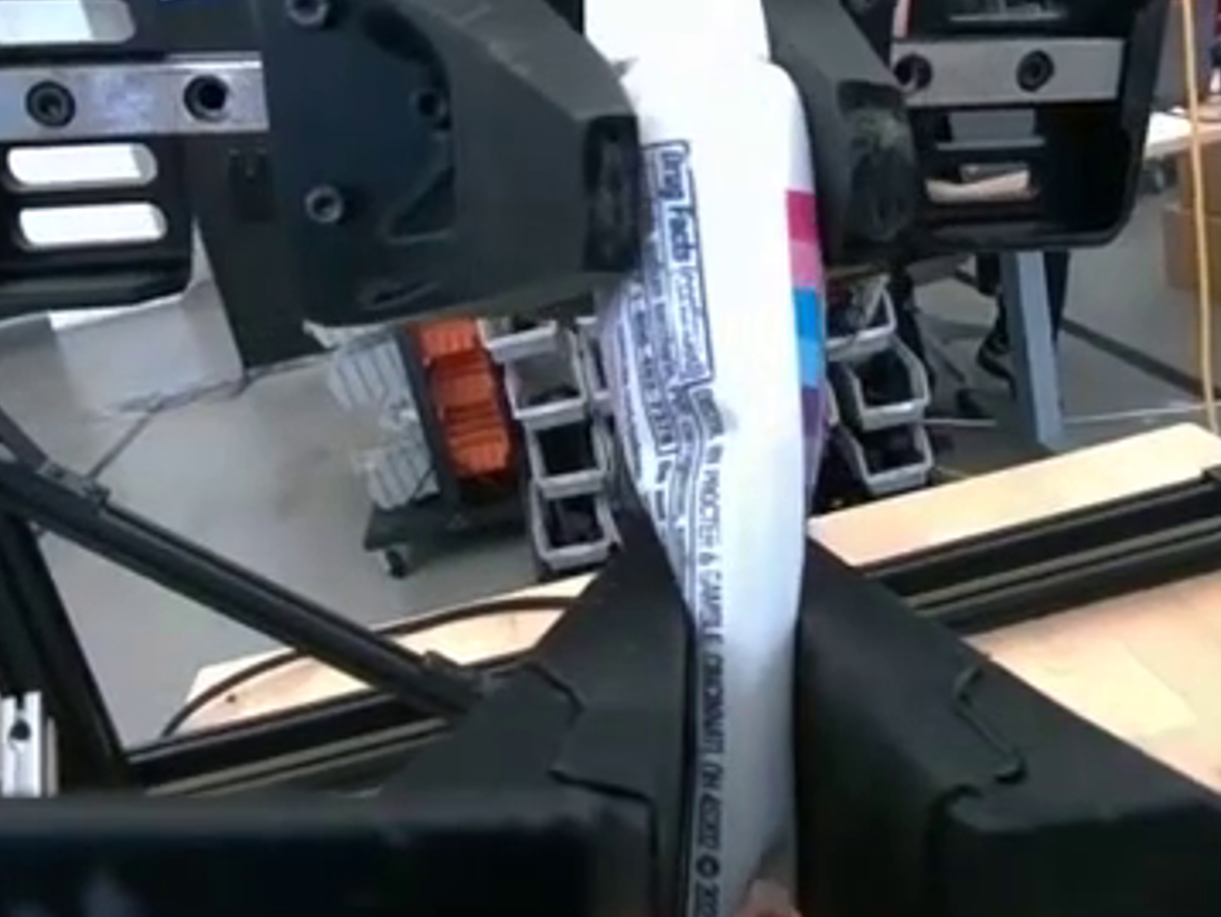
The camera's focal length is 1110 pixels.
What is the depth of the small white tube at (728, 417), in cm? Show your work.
Physical span ≈ 1.6 cm
Endpoints: (620, 424), (824, 411)
Apparent span = sqrt((824 - 620)^2 + (424 - 411)^2) = 204 px
Depth = focal length * physical span / apparent span = 1110 * 1.6 / 204 = 8.7 cm
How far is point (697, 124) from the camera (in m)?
0.08
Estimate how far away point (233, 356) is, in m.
4.82
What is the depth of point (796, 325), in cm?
8.6
